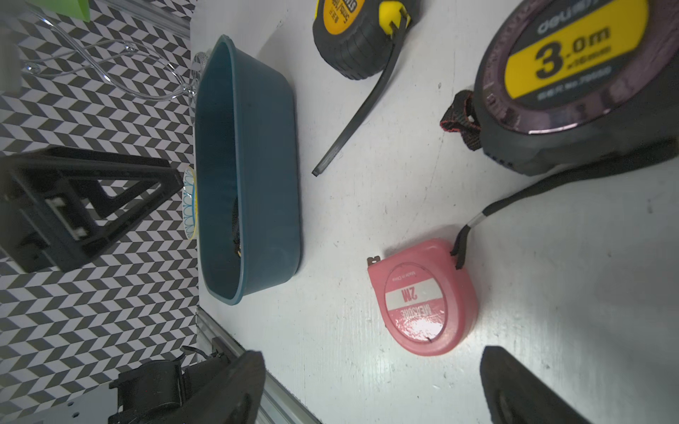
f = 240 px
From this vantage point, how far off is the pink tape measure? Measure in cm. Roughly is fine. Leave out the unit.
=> 13
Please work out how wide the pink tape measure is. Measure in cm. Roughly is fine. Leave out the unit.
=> 5
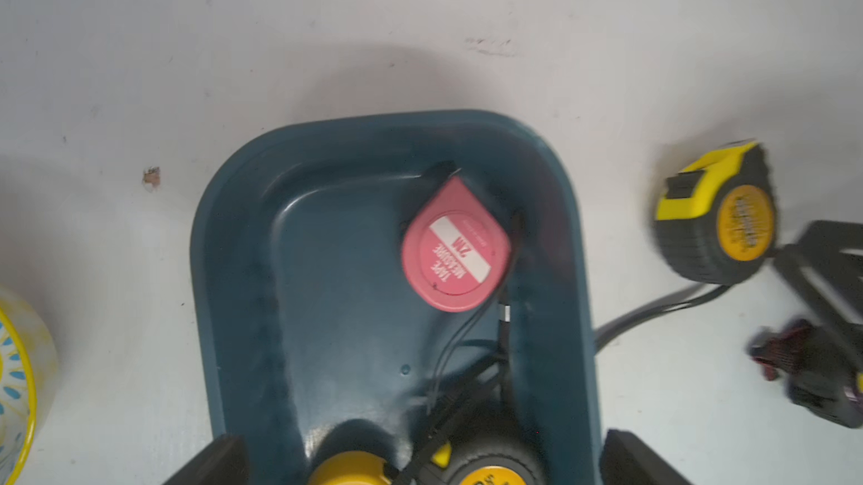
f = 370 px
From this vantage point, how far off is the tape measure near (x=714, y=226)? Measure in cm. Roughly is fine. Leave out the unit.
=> 22
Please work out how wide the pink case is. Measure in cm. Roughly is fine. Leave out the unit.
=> 6
